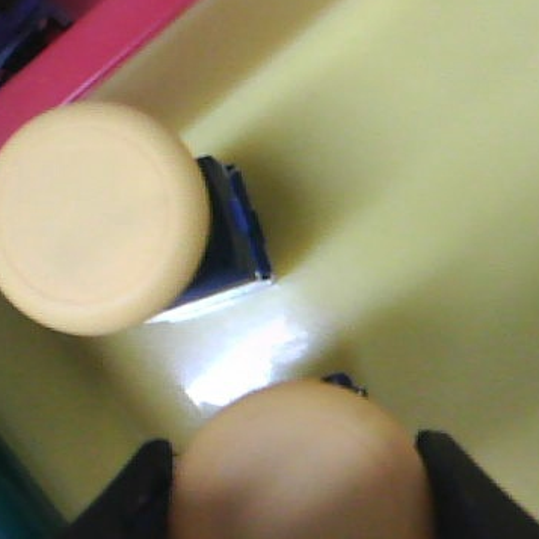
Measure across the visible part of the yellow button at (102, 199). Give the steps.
True size ≈ 3.8 cm
Opposite edges: (42, 321), (145, 115)
Size in pixels = √((145 − 42)² + (321 − 115)²) = 230 px
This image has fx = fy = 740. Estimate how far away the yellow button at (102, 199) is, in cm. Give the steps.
Depth = focal length × true size / size in pixels = 740 × 3.8 / 230 = 12.2 cm
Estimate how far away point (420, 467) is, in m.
0.101
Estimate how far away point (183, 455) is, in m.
0.103
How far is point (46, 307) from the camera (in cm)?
12.1
